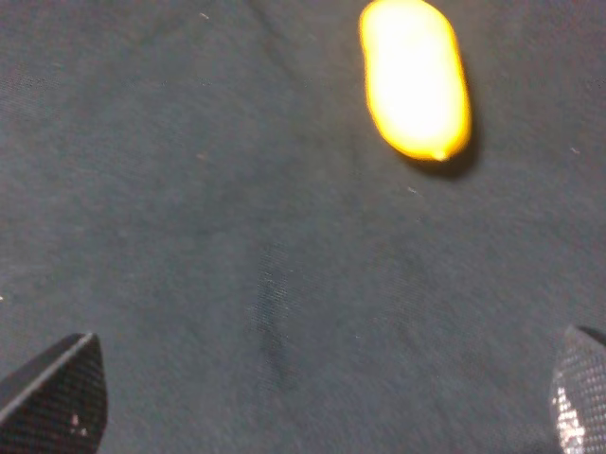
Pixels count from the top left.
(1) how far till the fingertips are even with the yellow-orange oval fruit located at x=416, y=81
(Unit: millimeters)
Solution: That'd be 257 mm.
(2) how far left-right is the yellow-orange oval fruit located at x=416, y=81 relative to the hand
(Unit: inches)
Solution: Close to 2.5 in right.
